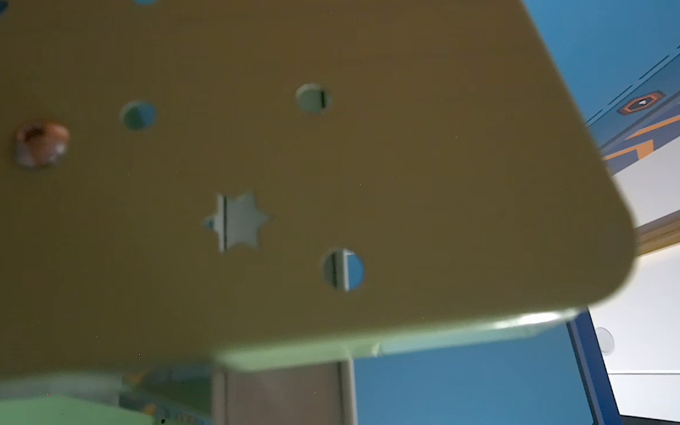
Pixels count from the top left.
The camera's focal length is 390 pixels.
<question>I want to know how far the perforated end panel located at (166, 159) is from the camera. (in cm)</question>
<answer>6.2 centimeters</answer>
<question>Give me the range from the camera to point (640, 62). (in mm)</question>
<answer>483 millimeters</answer>
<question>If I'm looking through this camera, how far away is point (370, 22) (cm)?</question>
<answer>8.1 centimeters</answer>
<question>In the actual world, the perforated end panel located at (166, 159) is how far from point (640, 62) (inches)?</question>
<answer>22.0 inches</answer>
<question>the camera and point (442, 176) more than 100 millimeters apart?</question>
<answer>Nope</answer>
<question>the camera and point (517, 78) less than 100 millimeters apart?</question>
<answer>Yep</answer>
